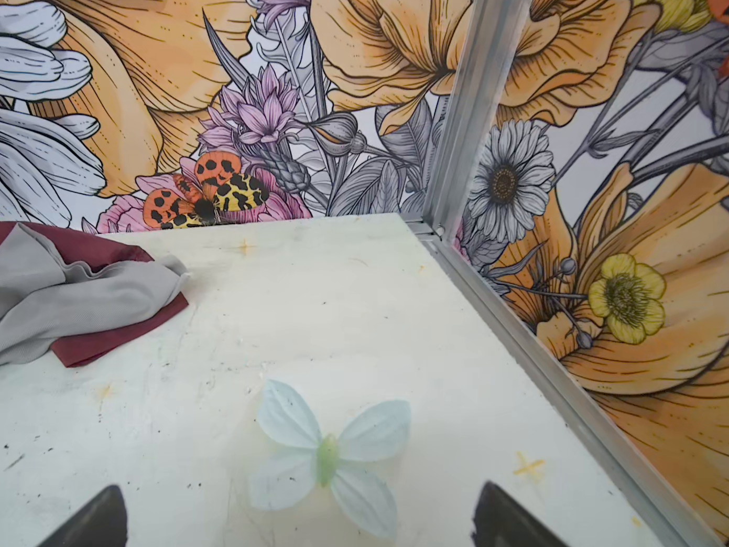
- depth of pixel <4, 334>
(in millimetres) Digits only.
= 210
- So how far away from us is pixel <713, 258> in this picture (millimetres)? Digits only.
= 271
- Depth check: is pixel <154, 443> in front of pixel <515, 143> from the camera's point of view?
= Yes.
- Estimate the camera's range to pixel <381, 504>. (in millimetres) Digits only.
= 195
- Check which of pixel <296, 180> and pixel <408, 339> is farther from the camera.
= pixel <296, 180>
